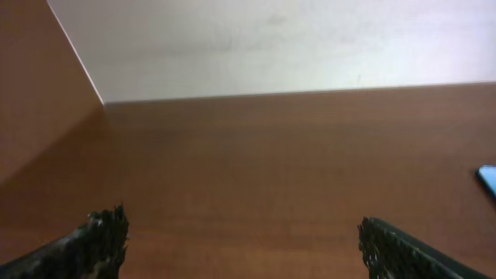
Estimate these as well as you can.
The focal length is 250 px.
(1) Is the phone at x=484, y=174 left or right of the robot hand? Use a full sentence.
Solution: Compared with the jaws, the phone at x=484, y=174 is off to the right.
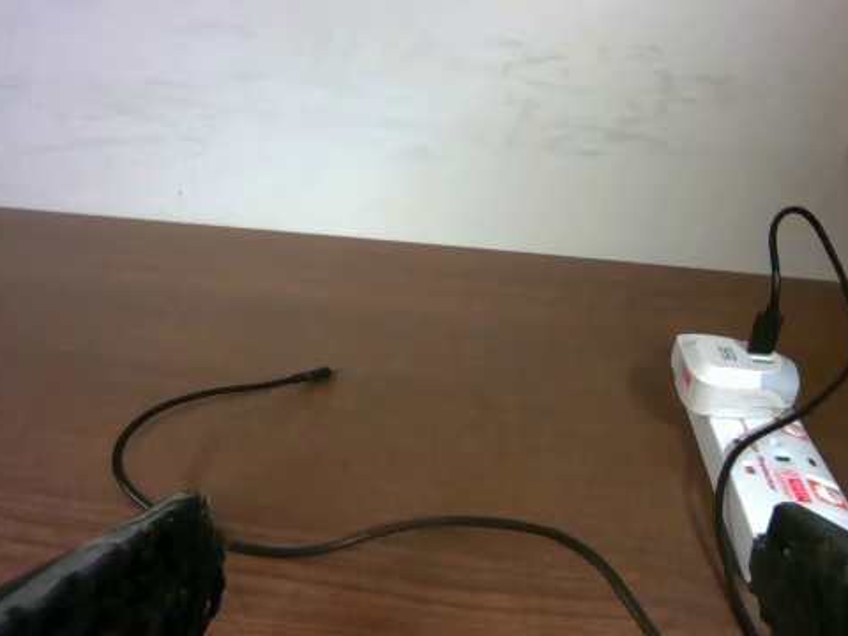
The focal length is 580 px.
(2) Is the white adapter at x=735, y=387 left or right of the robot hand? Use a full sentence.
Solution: Compared with the jaws, the white adapter at x=735, y=387 is off to the right.
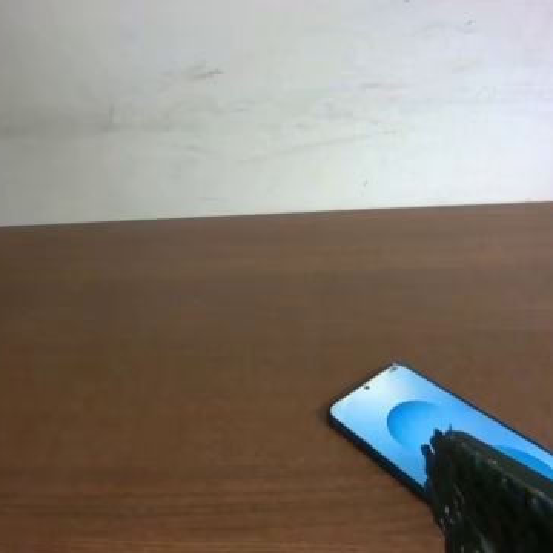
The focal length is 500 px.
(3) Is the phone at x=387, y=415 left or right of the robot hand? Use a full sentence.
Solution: Compared with the jaws, the phone at x=387, y=415 is off to the right.
